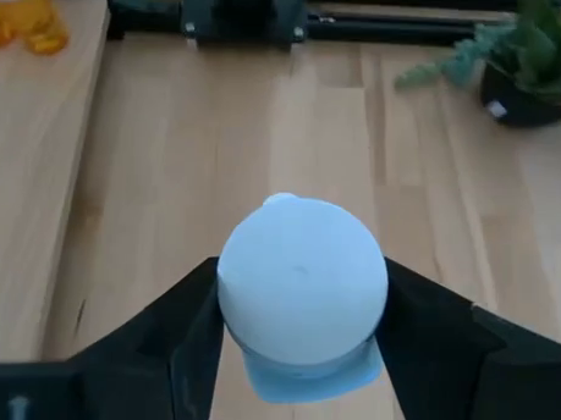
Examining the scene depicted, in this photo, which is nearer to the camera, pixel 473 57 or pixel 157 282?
pixel 157 282

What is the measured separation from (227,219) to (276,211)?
0.249 m

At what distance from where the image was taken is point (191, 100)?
37.8cm

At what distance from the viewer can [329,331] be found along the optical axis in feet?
0.273

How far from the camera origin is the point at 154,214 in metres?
0.335

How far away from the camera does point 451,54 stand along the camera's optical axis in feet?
1.372

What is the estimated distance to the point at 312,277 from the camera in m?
0.087

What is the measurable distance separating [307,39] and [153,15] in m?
0.160

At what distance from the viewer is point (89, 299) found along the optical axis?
1.000 ft

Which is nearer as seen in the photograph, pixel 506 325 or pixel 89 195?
pixel 506 325

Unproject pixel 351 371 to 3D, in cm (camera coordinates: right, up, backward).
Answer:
(1.7, -3.9, -9.6)

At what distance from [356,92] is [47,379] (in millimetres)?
399

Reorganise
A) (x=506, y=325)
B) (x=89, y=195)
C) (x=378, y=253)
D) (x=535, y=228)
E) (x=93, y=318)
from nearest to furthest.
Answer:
(x=506, y=325) → (x=378, y=253) → (x=93, y=318) → (x=89, y=195) → (x=535, y=228)

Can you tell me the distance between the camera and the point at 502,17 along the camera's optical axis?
437 millimetres

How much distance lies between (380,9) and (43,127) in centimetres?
36.1

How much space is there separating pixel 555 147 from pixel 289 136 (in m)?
0.260

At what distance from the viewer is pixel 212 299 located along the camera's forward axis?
83 millimetres

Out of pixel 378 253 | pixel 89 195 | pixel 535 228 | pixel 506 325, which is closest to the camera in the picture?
pixel 506 325

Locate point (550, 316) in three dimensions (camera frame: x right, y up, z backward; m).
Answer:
(0.221, -0.088, -0.332)

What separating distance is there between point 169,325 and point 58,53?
1.162 feet

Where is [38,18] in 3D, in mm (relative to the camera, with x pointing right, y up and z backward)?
(-195, 154, -303)

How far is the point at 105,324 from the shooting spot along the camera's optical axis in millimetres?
300

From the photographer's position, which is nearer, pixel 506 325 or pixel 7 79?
pixel 506 325
